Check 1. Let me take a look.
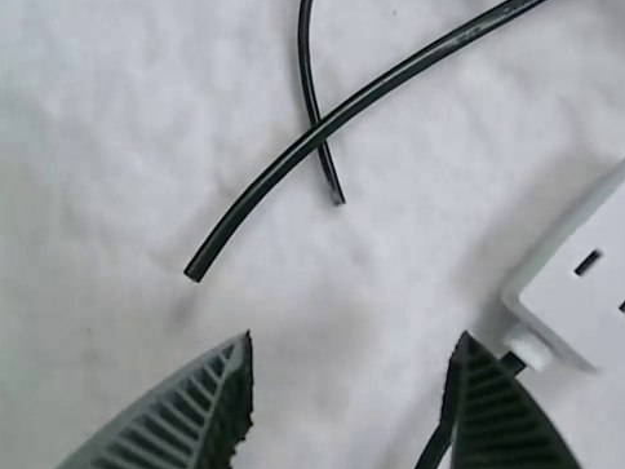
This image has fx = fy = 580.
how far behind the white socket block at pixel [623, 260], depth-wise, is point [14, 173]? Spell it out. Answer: Four centimetres
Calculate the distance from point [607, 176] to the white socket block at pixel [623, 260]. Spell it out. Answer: Two centimetres
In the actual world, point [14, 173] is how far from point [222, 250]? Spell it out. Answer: Seven centimetres
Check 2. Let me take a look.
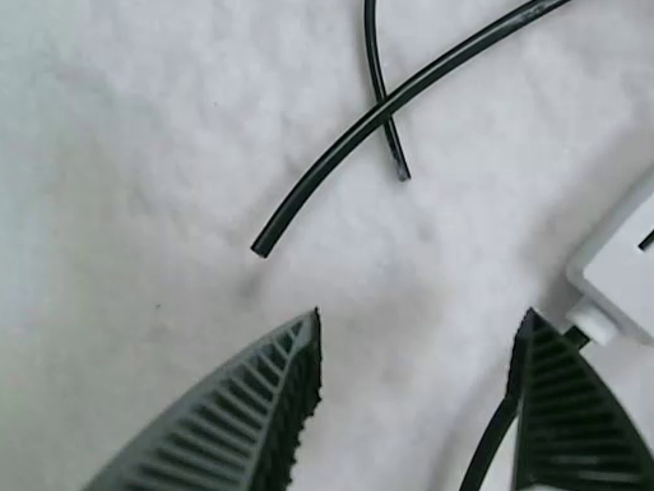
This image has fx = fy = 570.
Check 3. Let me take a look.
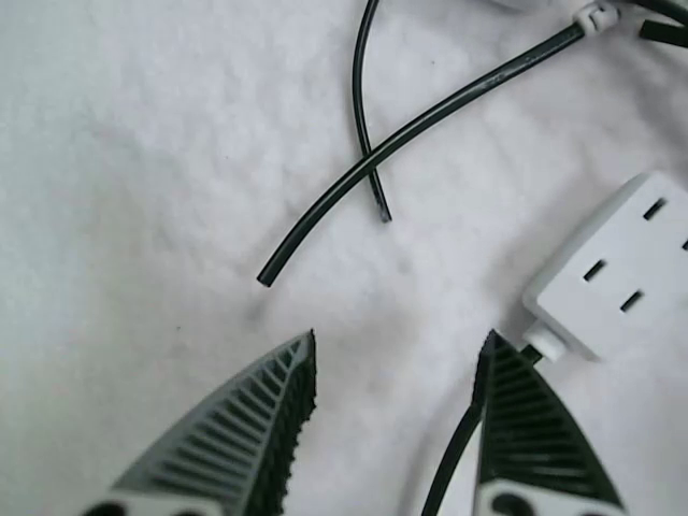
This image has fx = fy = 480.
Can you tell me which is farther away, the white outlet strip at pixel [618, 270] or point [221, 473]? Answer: The white outlet strip at pixel [618, 270]
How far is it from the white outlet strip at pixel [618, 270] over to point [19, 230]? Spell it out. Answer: Twenty-one centimetres
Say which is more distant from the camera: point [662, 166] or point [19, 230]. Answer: Point [19, 230]
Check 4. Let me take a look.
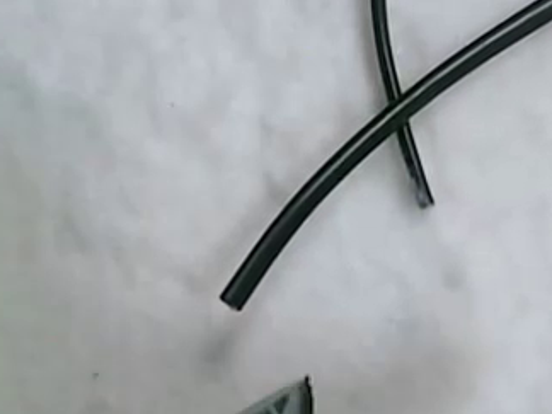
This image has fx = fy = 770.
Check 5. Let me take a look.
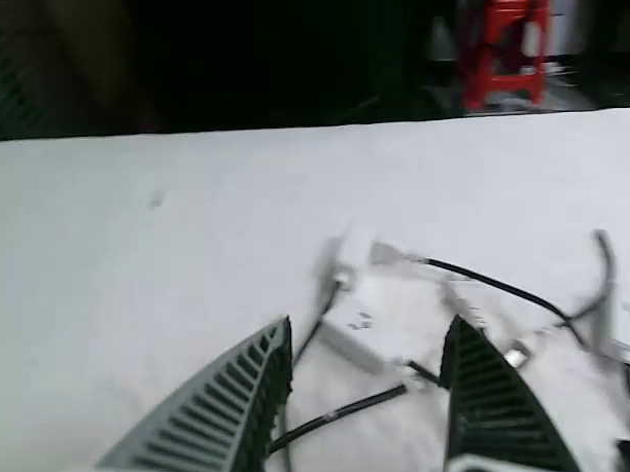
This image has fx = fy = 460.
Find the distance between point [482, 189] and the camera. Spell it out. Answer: Forty-one centimetres
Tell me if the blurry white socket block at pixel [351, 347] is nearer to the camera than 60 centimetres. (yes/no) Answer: Yes
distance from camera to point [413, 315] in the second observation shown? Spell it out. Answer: Sixteen centimetres
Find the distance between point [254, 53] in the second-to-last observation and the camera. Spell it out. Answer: Eighteen centimetres
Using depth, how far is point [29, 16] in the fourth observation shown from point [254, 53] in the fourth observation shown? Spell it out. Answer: Six centimetres
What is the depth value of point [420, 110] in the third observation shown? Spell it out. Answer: Sixteen centimetres
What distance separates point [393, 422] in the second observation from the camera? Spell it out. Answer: Sixteen centimetres
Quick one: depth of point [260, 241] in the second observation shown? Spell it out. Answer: Sixteen centimetres
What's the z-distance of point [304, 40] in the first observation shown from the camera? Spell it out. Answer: Seventeen centimetres
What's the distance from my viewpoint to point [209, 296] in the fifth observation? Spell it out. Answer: Thirty-three centimetres
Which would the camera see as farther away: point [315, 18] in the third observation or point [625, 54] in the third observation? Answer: Point [315, 18] in the third observation
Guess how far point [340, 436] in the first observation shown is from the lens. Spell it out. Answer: Sixteen centimetres
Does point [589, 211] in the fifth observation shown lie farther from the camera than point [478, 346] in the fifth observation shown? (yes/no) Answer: Yes
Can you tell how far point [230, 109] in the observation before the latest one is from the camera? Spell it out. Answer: Eighteen centimetres
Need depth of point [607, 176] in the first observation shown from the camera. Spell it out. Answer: Fifteen centimetres
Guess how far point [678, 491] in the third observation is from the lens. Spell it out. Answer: Fourteen centimetres
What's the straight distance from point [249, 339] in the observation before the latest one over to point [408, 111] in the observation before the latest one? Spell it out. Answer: Six centimetres
